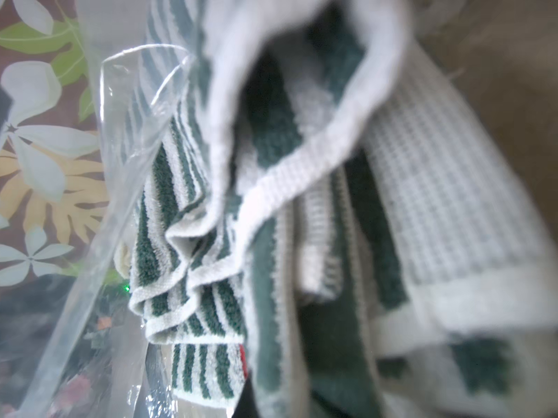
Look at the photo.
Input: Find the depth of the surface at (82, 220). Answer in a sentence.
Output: The distance between the camera and the surface at (82, 220) comes out to 22.4 inches.
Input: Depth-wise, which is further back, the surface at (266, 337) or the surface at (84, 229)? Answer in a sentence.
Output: Of the two, the surface at (266, 337) and the surface at (84, 229), the farther is the surface at (84, 229).
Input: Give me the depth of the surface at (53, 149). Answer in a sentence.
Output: By my estimate, the surface at (53, 149) is 19.3 inches from the camera.
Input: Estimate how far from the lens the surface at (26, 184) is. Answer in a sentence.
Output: The surface at (26, 184) has a depth from the camera of 19.2 inches.
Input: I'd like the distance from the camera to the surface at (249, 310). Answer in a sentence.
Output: The camera depth at the surface at (249, 310) is 2.6 inches.
